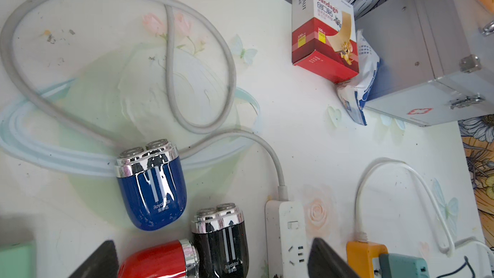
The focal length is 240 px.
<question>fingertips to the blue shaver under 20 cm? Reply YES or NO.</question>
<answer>YES</answer>
